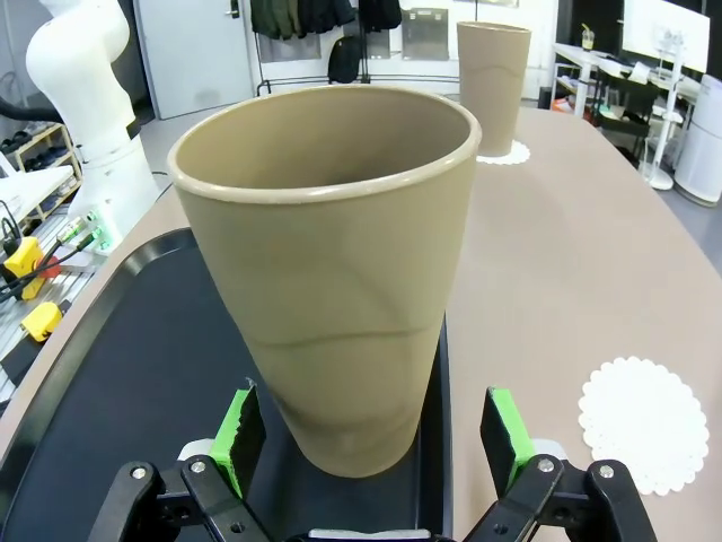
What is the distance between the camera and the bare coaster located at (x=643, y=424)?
Roughly 0.192 meters.

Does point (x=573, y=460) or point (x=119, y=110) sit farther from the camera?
Point (x=119, y=110).

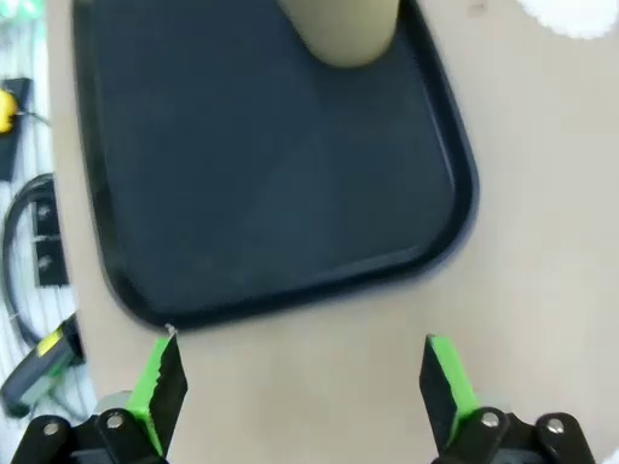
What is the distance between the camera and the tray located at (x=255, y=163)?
Roughly 0.286 meters.

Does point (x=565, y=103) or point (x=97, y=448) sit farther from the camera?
Point (x=565, y=103).

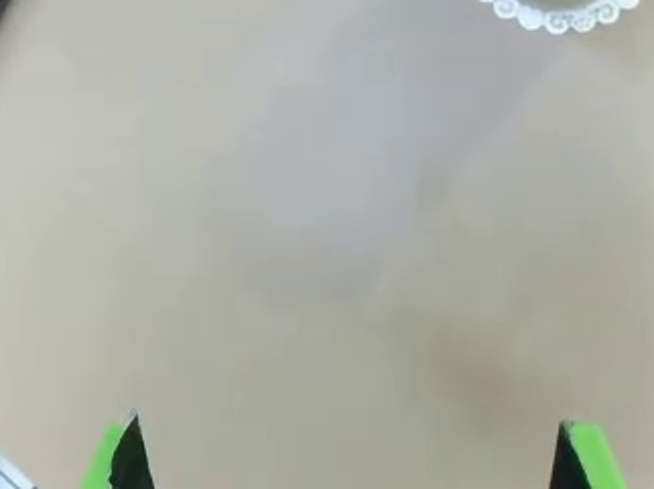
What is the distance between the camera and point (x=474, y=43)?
Roughly 0.312 meters.

